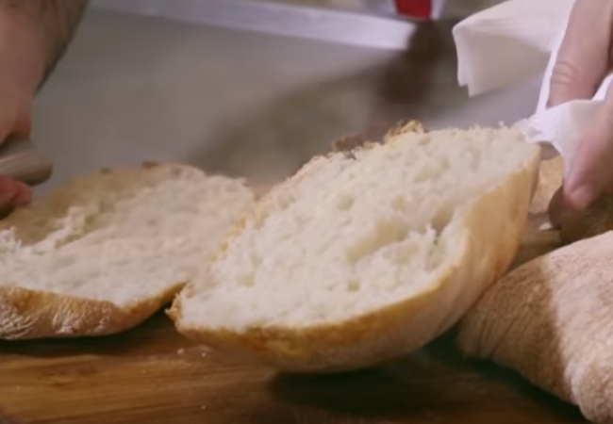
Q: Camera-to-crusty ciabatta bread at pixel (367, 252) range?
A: ~69.4 cm
